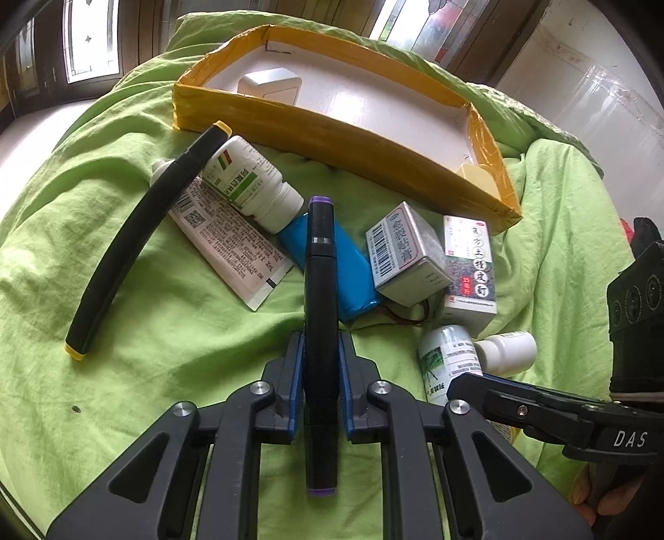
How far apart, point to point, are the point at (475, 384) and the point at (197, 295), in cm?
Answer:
13.9 cm
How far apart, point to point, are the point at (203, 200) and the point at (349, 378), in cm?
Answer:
11.7 cm
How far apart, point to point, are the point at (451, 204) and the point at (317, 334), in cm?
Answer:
15.5 cm
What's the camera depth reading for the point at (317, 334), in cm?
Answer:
10.4 cm
